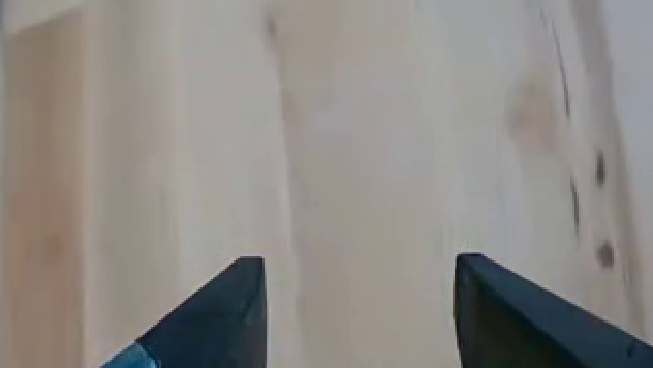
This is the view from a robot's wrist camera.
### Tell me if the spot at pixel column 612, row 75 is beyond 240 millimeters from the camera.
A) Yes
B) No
B

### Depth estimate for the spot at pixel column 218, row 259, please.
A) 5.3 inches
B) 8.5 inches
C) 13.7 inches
B

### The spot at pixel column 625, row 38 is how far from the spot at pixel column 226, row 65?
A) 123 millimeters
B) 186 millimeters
A

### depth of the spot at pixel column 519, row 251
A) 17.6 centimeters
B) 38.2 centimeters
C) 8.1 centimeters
A

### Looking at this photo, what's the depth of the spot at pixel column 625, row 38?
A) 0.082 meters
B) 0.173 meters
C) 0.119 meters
B

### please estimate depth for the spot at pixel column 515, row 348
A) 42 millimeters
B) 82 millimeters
B

